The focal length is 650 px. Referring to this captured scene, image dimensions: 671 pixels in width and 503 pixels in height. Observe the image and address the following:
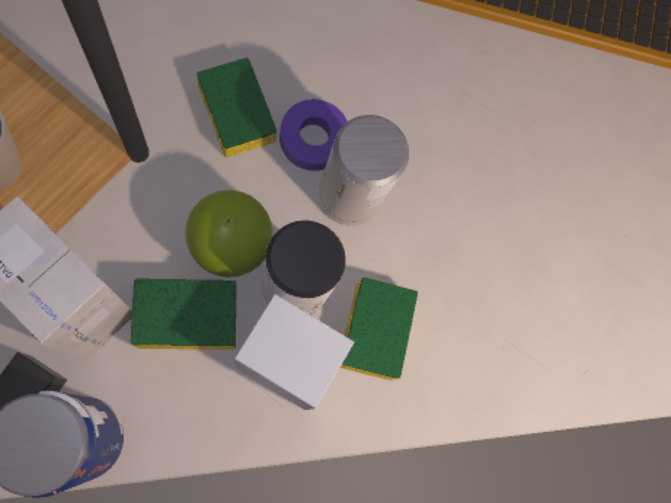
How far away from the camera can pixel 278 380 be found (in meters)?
0.528

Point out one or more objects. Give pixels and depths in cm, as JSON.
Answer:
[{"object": "sponge", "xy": [379, 329], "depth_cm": 61.3}, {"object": "can", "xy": [363, 169], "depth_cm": 55.6}]

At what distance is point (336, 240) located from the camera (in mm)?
537

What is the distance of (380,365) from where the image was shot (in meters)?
0.604

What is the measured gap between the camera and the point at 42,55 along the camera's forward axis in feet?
2.199

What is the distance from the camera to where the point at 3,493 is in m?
0.559
